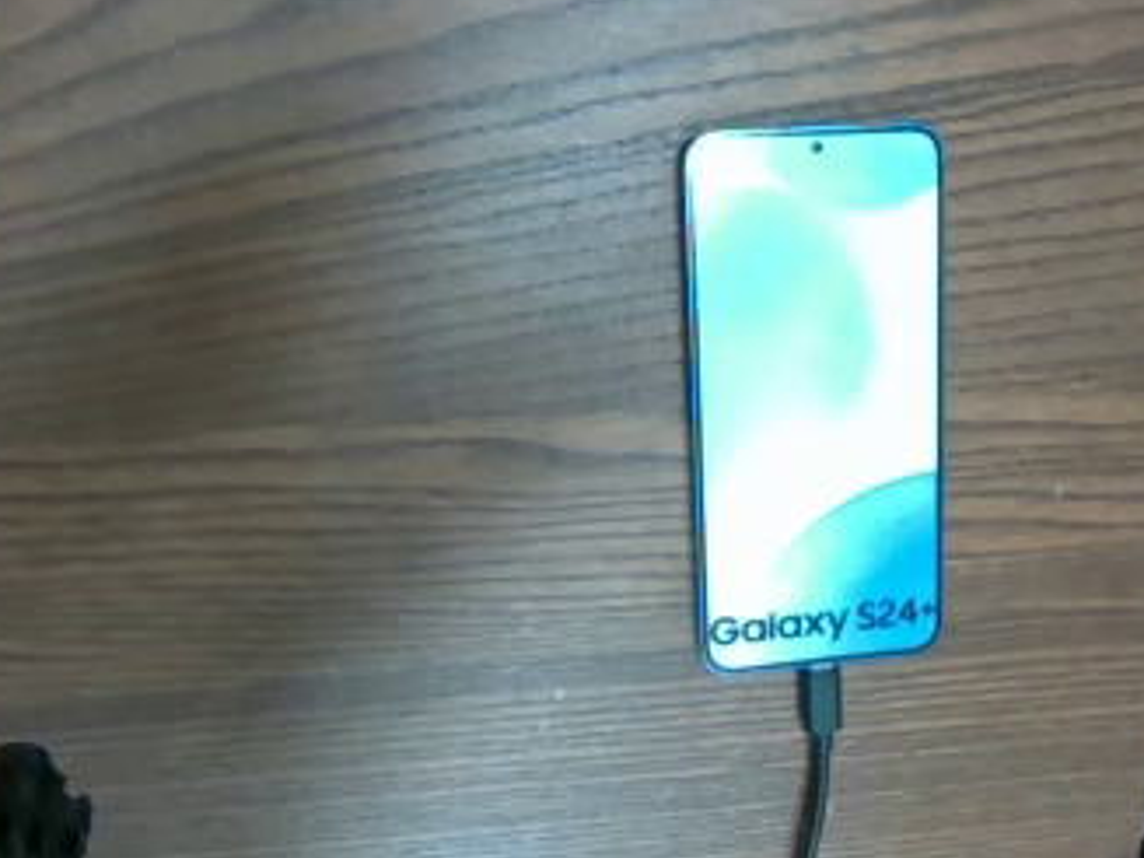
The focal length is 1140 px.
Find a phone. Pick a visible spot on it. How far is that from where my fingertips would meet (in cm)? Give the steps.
Where the fingertips would meet: pixel (615, 811), depth ≈ 9.5 cm
Phone: pixel (813, 197), depth ≈ 31.9 cm
Forward = object depth - fingertip depth = 31.9 - 9.5 = 22.4 cm
Right of the fingertips ≈ 5.3 cm
Down from the fingertips ≈ -9.3 cm
Distance = sqrt(forward^2 + right^2 + down^2) = sqrt(22.4^2 + 5.3^2 + (-9.3)^2) = 24.8 cm
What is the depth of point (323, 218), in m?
0.306
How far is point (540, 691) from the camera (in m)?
0.339
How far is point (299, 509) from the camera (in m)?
0.318
